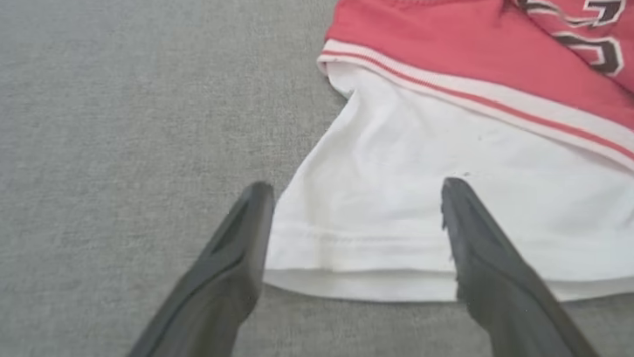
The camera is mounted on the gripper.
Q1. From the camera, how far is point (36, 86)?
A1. 21 centimeters.

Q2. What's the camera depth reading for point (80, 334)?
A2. 14 centimeters.

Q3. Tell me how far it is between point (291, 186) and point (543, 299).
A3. 10 centimeters.

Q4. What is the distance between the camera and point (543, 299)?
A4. 7 centimeters.

